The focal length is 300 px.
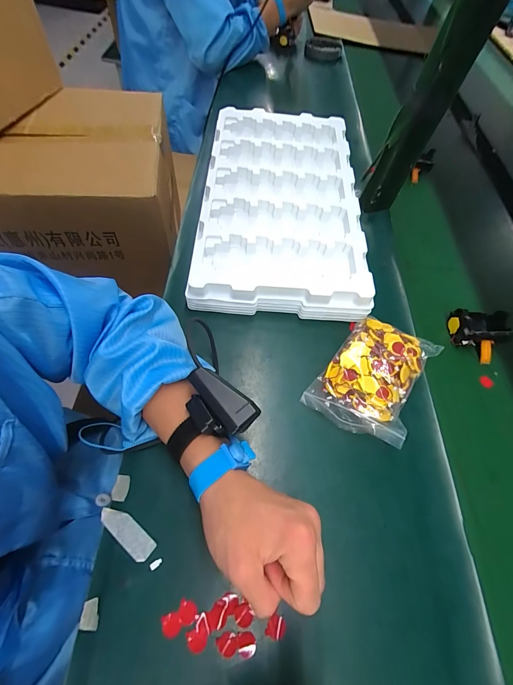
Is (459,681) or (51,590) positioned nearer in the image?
(459,681)

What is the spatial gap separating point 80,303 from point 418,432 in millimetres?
390

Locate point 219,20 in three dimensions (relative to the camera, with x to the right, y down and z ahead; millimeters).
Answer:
(-83, -720, 658)

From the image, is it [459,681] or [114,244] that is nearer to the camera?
[459,681]

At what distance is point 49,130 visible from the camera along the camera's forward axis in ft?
1.611

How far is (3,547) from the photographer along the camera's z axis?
0.242 metres

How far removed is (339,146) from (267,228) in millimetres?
215

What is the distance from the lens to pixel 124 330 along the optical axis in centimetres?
31.4

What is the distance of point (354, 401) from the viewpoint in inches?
13.03

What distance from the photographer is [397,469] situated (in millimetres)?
330

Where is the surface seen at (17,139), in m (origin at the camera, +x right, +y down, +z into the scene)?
(-0.402, -0.343, 0.497)

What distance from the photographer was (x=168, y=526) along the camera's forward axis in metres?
0.291

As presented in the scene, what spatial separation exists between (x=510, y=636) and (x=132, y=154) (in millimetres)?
786

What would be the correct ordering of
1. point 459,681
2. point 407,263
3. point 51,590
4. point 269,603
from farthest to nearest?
point 407,263
point 51,590
point 459,681
point 269,603

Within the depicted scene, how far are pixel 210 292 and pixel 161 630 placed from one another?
13.31 inches

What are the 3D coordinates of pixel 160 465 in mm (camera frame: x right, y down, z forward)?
(-101, 129, 314)

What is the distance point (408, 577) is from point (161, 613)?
0.229m

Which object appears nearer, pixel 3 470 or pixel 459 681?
pixel 3 470

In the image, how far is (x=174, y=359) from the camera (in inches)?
12.53

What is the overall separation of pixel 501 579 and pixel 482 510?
0.211 ft

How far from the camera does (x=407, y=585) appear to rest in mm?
282

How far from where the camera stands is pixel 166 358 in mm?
311

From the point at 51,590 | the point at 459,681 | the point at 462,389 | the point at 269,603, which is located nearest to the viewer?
the point at 269,603
